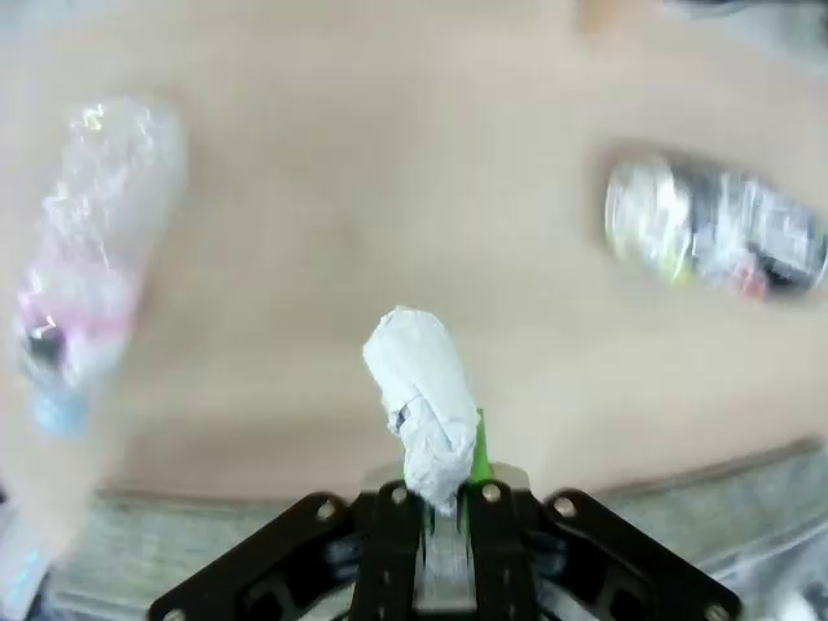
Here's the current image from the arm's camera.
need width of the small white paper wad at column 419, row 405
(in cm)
2.3 centimeters
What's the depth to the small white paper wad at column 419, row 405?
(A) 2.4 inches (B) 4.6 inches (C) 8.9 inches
B
